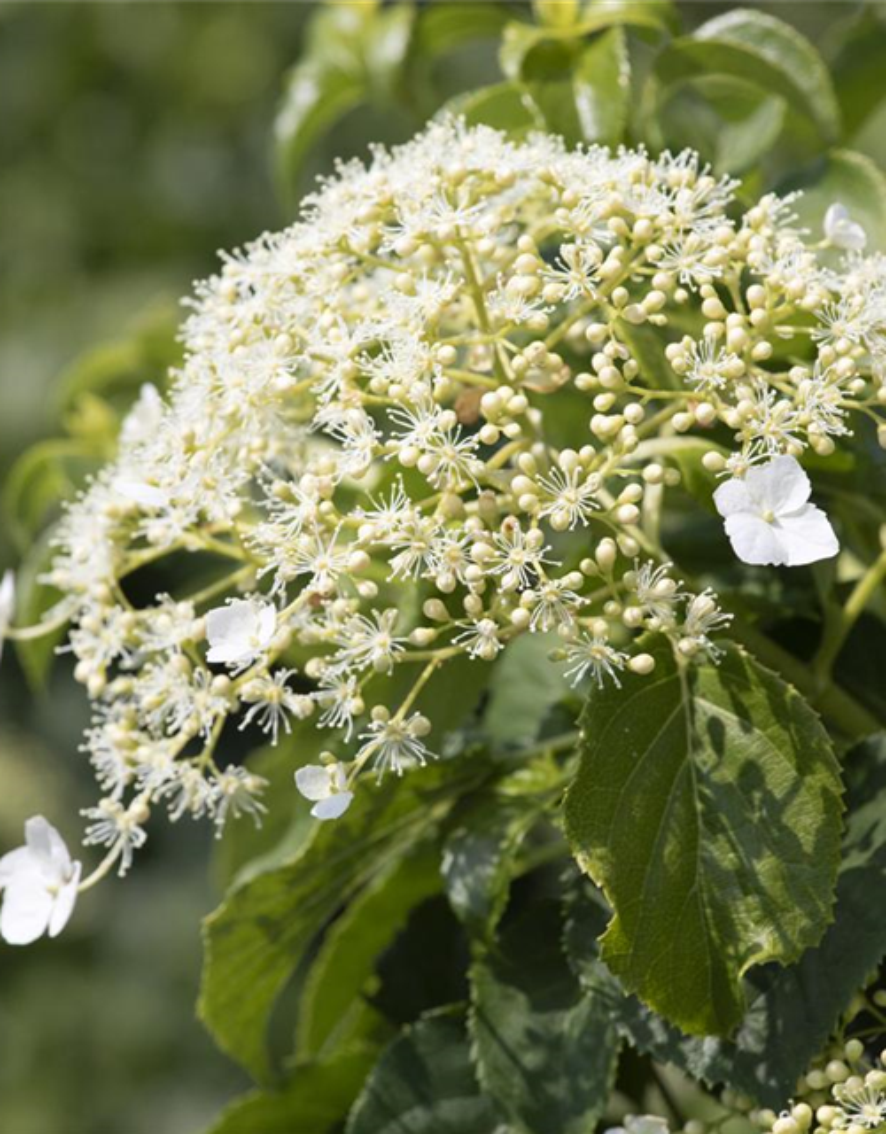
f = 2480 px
What is the distance between the camera and the tiny white floret @ (775, 516)? Use millimetres. Answer in JSON.
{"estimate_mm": 480}
Find out if the white petal @ (64, 902) is farther than 750 mm from the camera
Answer in JSON.
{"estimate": false}
How far is it from the green leaf @ (704, 828) over to the white petal @ (64, 902)? Use millimetres. Answer in JSON.
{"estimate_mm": 138}
Does the gap between the lens and the green leaf @ (704, 828) exceed 900 mm? Answer in JSON.
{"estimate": false}
